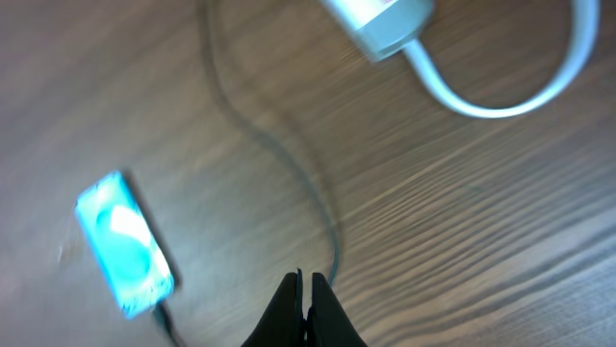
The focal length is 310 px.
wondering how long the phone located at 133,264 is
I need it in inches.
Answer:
5.9in
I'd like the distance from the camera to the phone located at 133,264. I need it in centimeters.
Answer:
33.5cm
